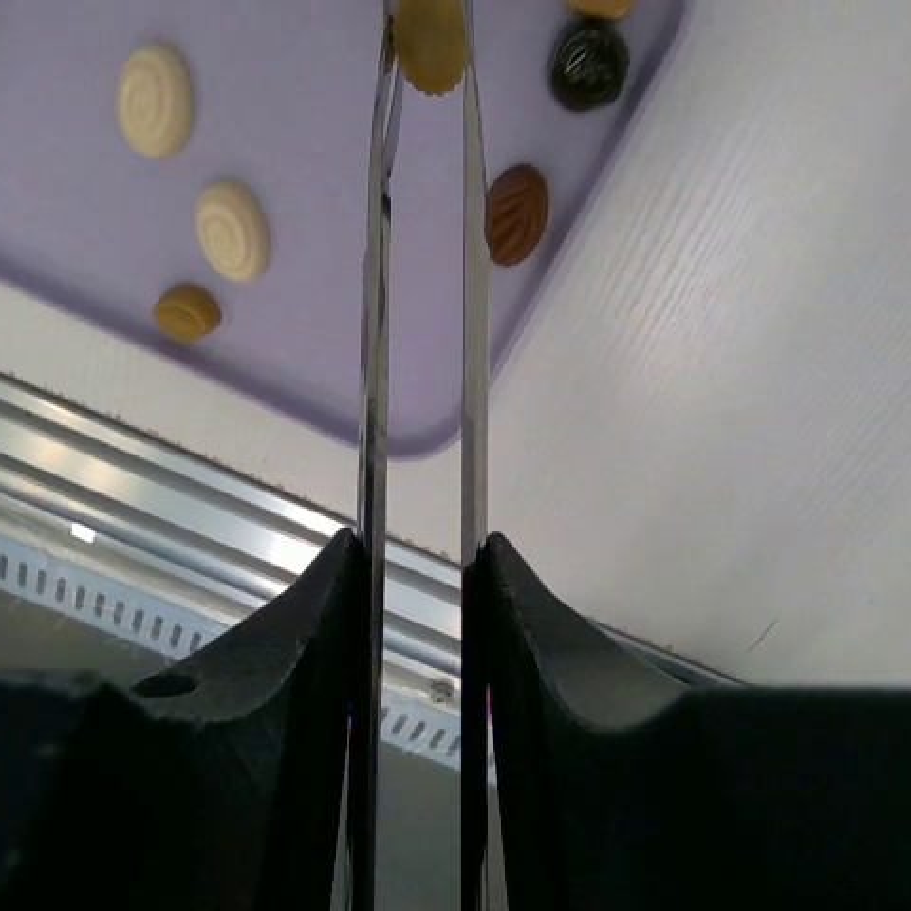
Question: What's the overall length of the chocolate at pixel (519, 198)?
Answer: It comes to about 34 mm.

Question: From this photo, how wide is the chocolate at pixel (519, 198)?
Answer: That'd be about 21 mm.

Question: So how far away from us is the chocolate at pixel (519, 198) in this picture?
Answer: The depth is 259 mm.

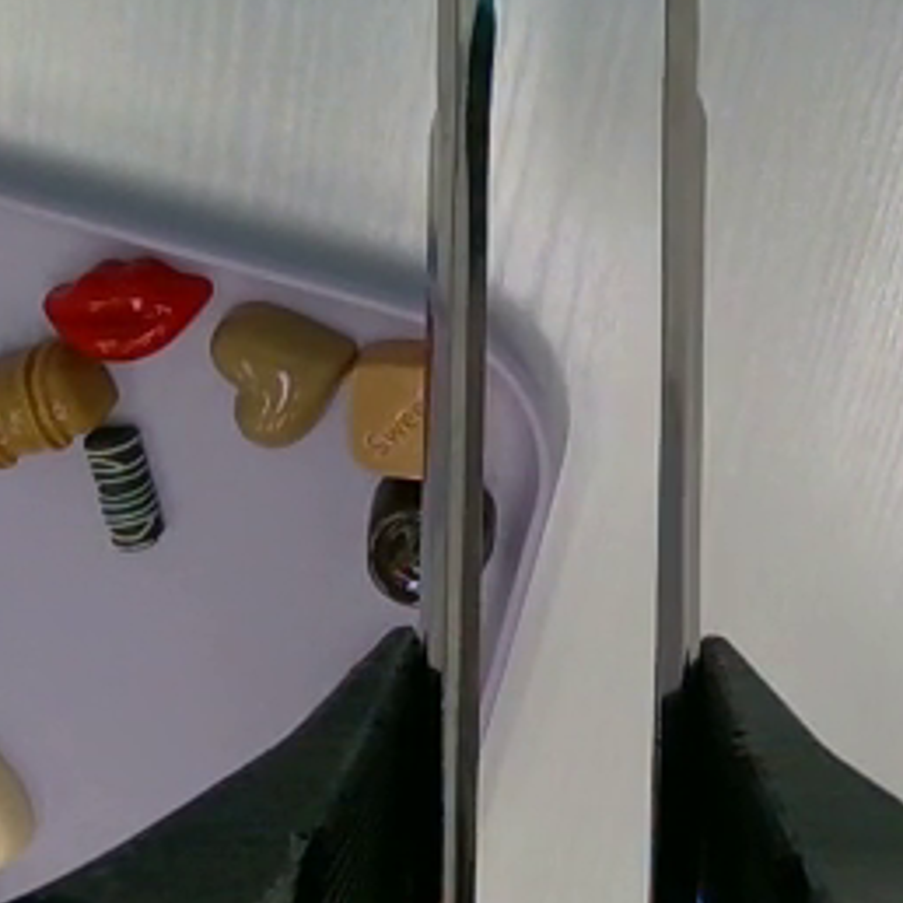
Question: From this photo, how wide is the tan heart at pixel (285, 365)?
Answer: That'd be about 26 mm.

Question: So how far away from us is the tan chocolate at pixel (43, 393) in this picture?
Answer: The depth is 271 mm.

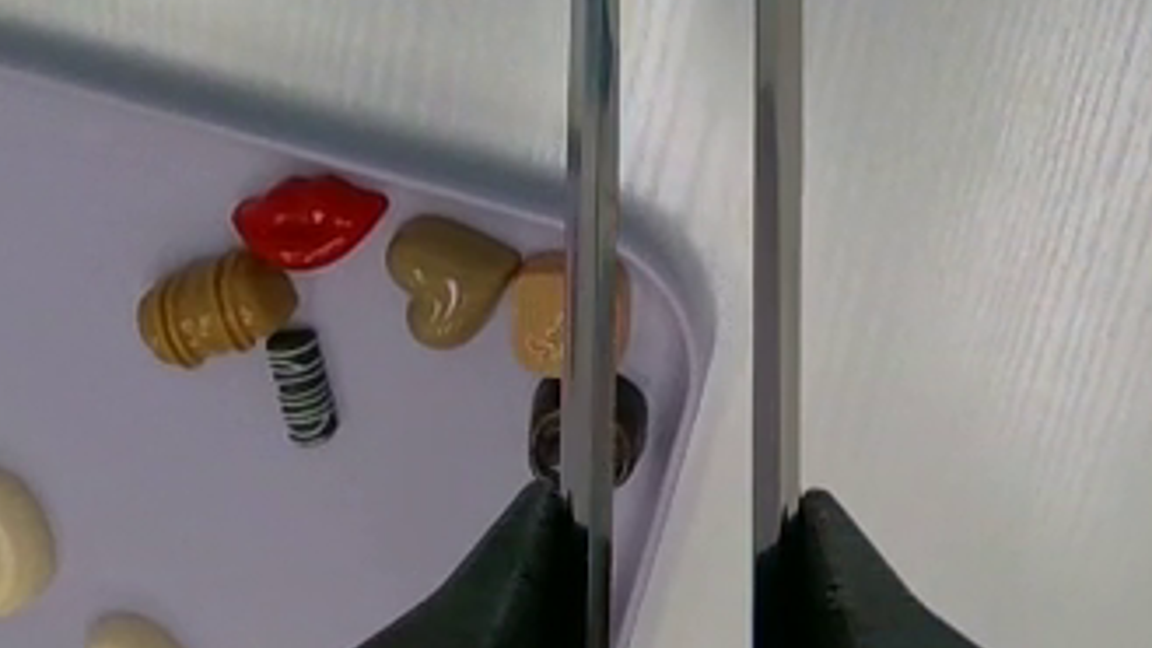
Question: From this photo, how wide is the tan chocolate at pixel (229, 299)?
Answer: That'd be about 20 mm.

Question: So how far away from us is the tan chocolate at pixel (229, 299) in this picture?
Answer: The depth is 294 mm.

